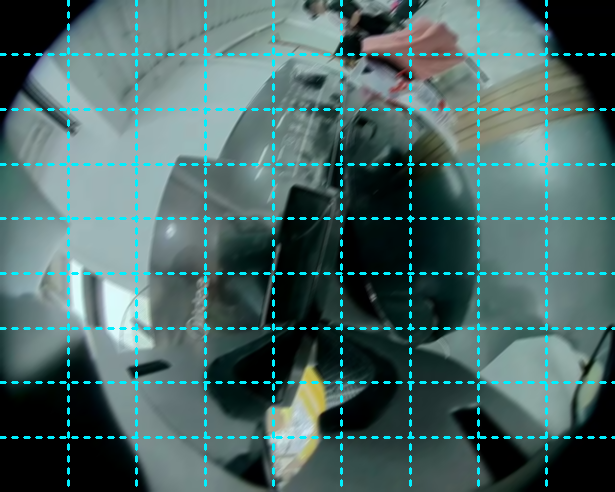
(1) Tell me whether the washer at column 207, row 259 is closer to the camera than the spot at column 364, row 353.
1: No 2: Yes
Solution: 1
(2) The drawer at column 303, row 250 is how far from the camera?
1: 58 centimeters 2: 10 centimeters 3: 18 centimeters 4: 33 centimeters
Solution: 2
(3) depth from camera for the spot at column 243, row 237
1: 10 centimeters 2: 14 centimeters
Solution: 1
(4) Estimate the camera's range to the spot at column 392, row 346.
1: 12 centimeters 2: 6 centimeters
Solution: 2
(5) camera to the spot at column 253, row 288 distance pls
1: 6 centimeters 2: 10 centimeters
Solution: 2
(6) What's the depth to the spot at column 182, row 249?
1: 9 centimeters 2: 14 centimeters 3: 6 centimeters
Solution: 1
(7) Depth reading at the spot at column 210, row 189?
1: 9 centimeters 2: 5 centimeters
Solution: 1
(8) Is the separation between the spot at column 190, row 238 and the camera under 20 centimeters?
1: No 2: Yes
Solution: 2
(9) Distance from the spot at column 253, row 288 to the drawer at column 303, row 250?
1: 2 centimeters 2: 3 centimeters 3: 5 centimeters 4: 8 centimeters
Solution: 3
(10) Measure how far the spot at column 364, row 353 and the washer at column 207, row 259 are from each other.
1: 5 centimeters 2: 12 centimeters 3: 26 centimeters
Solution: 2
